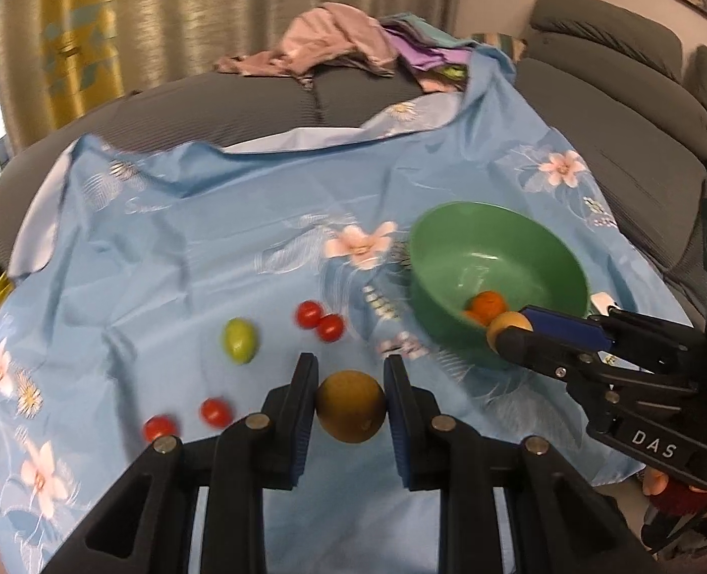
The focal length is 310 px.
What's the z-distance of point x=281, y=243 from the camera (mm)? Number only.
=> 360
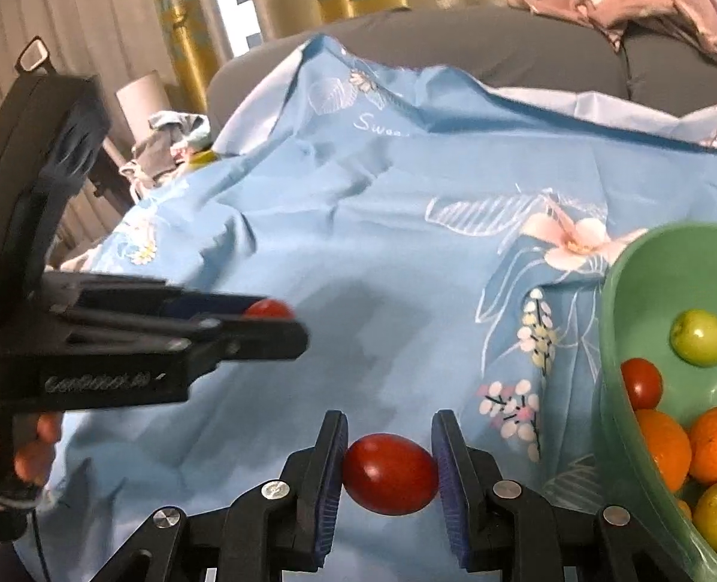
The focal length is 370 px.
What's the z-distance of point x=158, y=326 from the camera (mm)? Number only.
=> 110
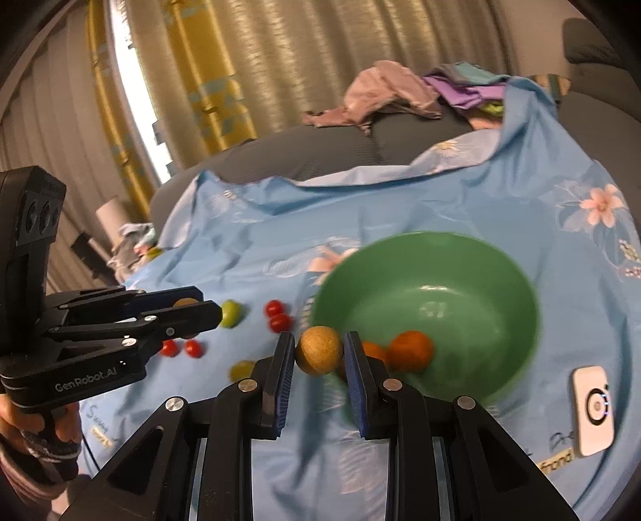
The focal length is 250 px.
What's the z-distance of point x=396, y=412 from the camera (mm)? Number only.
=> 68
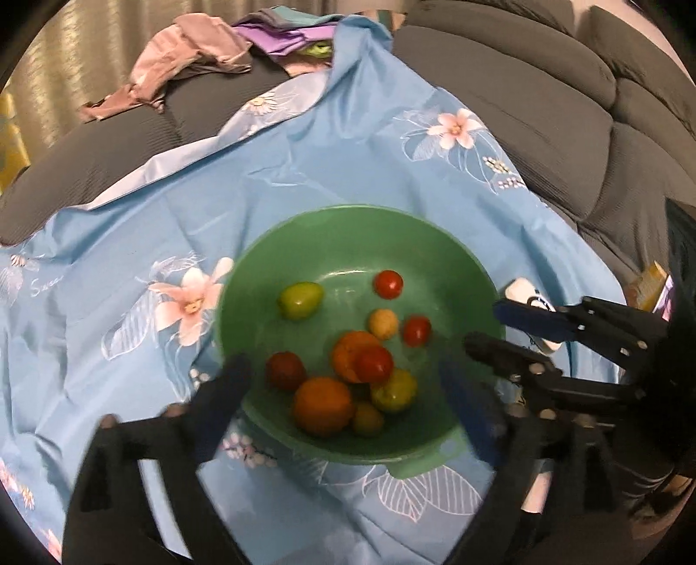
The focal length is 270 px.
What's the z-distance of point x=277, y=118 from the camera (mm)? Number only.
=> 426
